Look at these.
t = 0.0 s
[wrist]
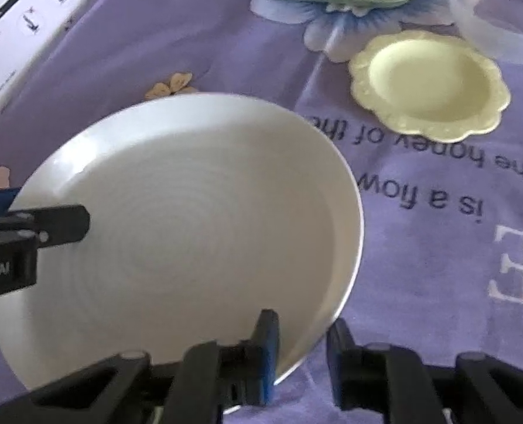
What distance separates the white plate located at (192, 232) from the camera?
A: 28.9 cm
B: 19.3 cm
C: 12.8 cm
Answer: B
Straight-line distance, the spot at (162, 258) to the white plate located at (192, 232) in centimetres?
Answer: 1.7 cm.
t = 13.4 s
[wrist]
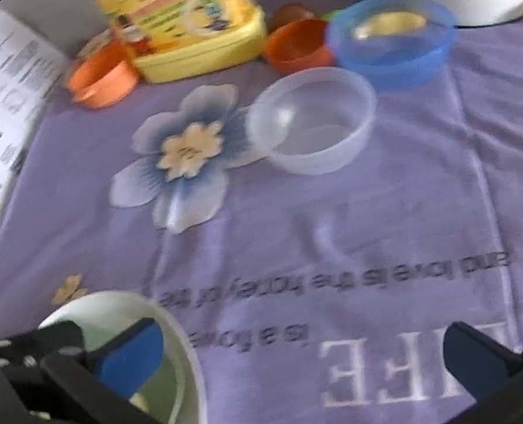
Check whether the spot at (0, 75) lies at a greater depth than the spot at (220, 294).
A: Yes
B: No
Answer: A
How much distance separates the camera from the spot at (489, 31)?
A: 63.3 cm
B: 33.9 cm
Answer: B
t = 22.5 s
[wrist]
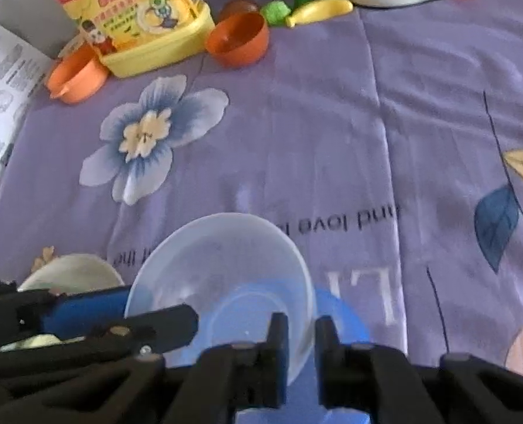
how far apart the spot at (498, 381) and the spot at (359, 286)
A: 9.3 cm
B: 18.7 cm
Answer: B
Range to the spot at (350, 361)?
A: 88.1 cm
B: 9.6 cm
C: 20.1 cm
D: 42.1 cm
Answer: B
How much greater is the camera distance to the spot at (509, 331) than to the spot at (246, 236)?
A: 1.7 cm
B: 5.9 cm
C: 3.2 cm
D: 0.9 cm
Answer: C
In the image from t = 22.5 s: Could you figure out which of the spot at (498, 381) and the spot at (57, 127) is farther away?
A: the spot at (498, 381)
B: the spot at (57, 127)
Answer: B
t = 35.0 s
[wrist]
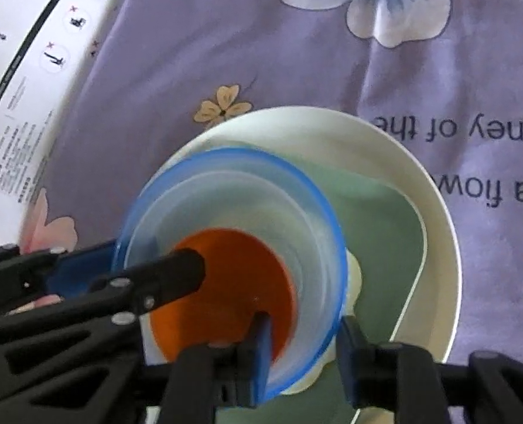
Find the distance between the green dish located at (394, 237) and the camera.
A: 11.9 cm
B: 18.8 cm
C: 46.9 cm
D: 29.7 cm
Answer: B
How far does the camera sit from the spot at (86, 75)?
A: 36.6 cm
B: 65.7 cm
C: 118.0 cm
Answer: A
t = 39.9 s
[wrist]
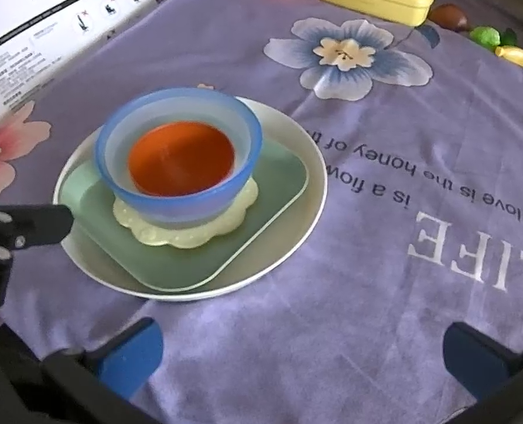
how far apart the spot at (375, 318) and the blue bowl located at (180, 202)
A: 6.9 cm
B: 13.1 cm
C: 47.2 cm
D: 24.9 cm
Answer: B
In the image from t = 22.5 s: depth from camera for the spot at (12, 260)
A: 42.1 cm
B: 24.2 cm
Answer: A
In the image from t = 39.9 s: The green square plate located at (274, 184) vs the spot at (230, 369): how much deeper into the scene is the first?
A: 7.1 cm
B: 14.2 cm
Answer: A
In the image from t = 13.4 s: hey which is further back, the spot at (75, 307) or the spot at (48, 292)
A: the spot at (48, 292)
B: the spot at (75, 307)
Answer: A
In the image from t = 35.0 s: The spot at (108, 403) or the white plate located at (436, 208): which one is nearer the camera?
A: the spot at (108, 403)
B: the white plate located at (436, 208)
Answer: A
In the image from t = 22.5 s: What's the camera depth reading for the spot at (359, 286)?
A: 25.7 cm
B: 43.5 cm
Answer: A
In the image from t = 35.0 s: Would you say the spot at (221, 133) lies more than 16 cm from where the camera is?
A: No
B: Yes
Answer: B
